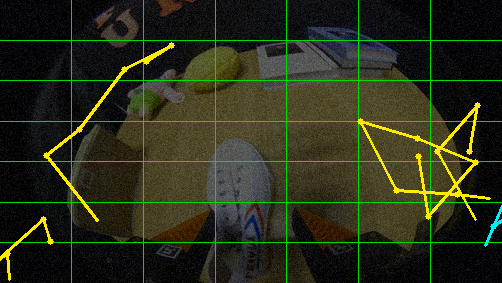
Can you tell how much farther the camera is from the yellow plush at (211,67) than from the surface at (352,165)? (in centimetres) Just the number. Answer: 14.9
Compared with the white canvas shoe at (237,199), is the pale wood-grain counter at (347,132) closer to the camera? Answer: No
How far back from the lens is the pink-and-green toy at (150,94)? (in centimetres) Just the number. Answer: 42.9
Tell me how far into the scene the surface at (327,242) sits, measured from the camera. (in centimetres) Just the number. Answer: 7.2
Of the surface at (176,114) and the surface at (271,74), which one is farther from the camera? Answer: surface at (176,114)
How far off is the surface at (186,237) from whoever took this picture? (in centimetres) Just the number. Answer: 8.8
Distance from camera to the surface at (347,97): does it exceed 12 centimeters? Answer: Yes
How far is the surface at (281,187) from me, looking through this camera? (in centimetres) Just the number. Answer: 22.0
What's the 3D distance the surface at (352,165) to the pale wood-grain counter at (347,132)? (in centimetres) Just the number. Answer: 6.7
